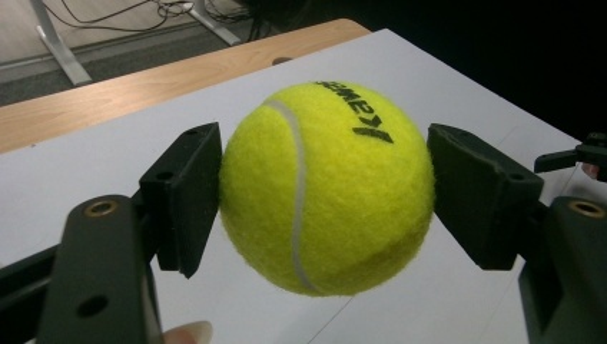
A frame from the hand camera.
[request] Quick one: depth of the ball located at (325, 188) (m)?
[reply] ~0.065 metres
[request] How far would I have to move to get from the spot at (506, 277) to the ball located at (325, 188) in a straight line (m)?
[reply] ~0.315 metres
[request] Depth estimate for the spot at (400, 330), please. (in m)
[reply] ~0.246 metres
